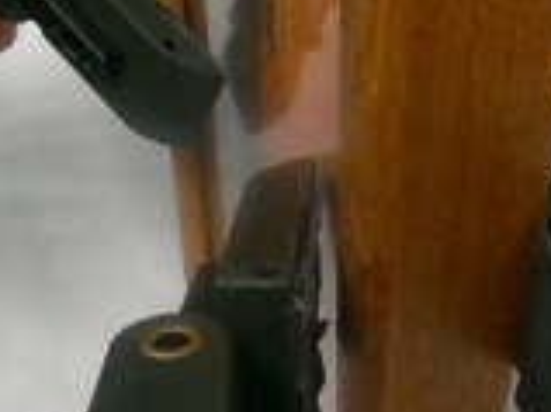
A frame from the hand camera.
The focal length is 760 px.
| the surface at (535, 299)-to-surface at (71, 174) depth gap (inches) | 9.9 |
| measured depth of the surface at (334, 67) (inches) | 3.1 |
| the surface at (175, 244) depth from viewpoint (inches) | 11.8 |
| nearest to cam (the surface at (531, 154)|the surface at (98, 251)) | surface at (531, 154) |
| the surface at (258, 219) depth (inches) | 3.4 |
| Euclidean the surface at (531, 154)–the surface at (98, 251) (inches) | 9.7 |
